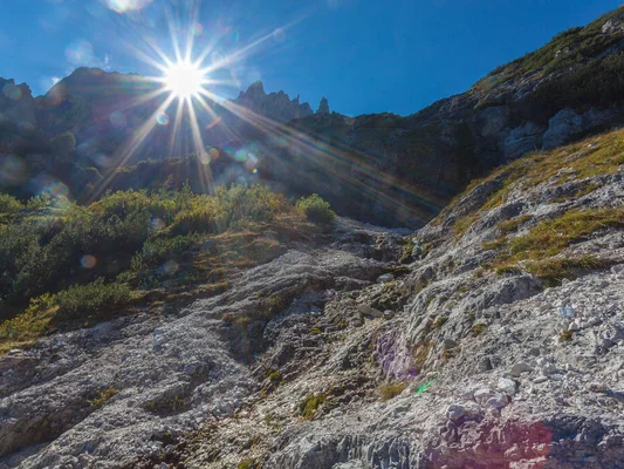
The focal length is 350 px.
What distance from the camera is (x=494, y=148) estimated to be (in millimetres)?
44922

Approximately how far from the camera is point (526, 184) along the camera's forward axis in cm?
2011

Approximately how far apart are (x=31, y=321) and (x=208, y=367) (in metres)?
10.8

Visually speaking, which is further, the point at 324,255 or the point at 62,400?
the point at 324,255

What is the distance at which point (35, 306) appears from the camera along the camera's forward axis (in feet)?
61.5

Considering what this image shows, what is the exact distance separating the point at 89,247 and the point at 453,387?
1097 inches

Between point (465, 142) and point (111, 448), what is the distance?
5044cm

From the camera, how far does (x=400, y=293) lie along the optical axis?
1526 centimetres

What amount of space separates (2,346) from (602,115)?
154ft

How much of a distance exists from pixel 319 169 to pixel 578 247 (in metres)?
48.3

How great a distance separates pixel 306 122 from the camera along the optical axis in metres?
72.6

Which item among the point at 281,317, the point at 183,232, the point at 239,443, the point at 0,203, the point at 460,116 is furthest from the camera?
the point at 460,116

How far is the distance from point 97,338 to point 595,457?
1748 cm

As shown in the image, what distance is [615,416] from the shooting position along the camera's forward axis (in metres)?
4.13

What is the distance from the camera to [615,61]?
119 ft

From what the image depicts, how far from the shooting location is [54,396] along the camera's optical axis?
11.5 meters

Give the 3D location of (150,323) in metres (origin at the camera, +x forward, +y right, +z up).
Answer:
(17.06, -7.91, -4.32)

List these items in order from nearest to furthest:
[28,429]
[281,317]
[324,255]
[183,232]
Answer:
[28,429] < [281,317] < [324,255] < [183,232]

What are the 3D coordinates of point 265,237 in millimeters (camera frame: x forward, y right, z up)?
(27956, -3738, -228)

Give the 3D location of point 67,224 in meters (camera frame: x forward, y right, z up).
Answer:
(30.10, -21.23, 0.87)

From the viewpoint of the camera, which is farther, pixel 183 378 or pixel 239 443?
pixel 183 378

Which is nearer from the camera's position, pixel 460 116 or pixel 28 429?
pixel 28 429

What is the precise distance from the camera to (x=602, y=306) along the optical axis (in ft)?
20.8
